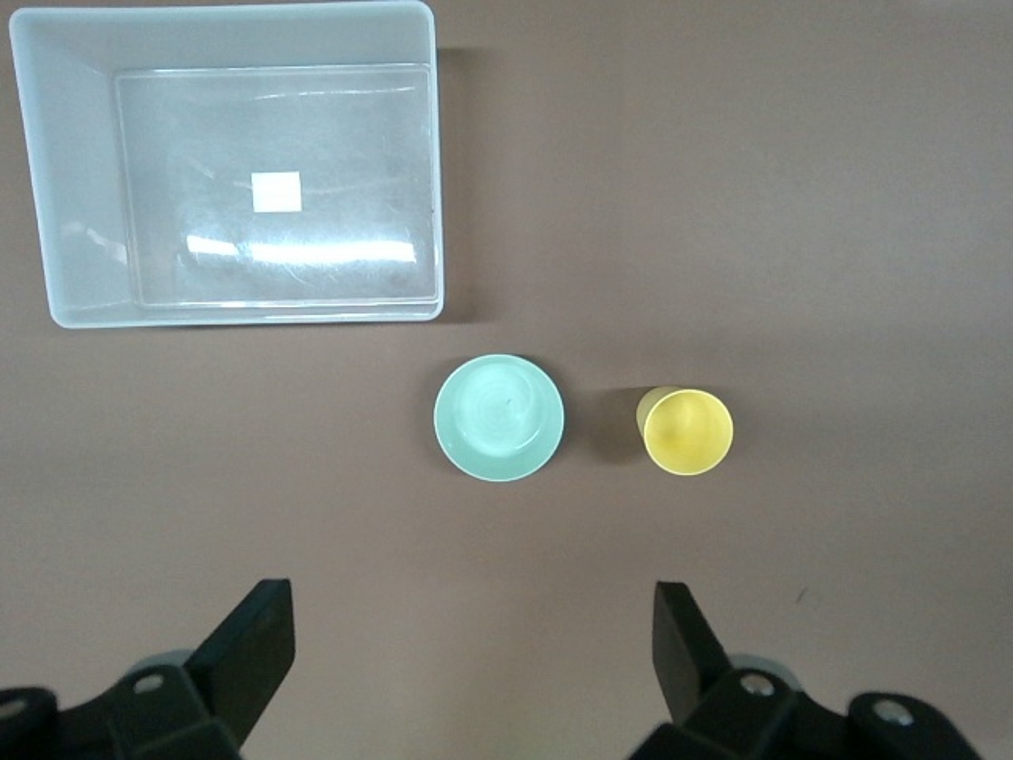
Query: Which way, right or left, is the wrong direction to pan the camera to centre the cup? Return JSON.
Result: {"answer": "left"}
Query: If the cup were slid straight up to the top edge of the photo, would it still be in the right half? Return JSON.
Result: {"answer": "yes"}
